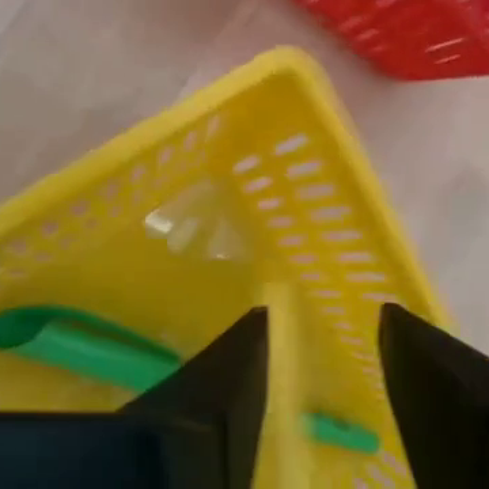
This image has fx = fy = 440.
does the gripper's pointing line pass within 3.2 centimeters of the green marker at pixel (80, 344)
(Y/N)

N.

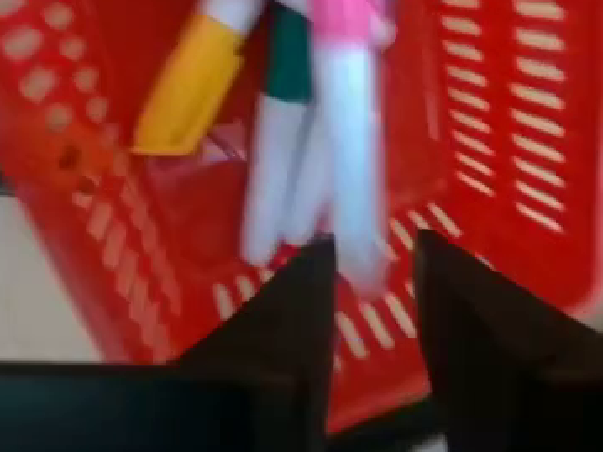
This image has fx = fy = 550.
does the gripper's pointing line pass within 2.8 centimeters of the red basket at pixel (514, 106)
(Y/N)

N.

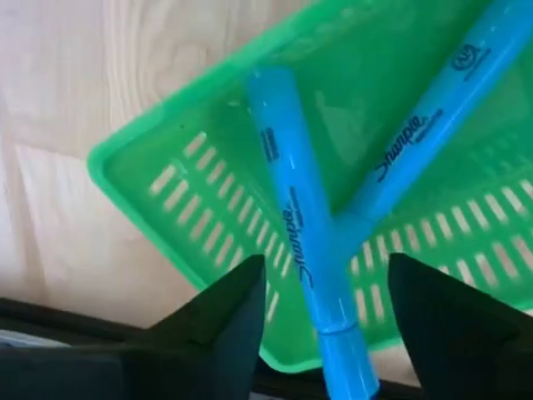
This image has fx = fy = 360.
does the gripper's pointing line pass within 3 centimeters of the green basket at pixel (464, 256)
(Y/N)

N.

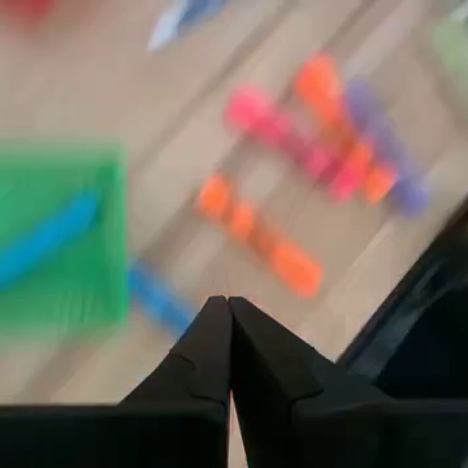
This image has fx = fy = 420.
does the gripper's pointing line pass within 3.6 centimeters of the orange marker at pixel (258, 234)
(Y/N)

N.

